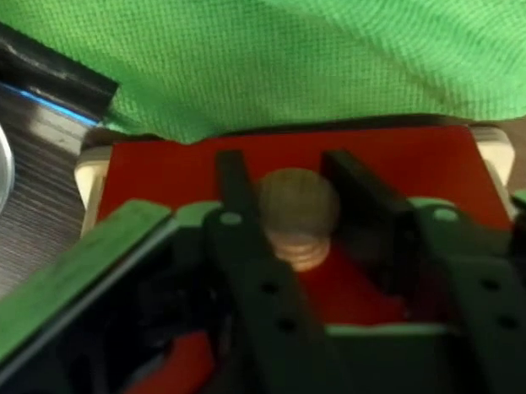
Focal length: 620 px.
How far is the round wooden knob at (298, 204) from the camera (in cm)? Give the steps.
Physical size ≈ 2.8 cm
Edge pixels: (293, 168), (308, 270)
Size in pixels = √((308 - 293)² + (270 - 168)²) = 103 px
Depth = focal length · physical size / size in pixels = 620 · 2.8 / 103 = 16.9 cm
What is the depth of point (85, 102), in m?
0.203
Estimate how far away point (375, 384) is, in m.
0.088
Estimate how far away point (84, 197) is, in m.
0.230
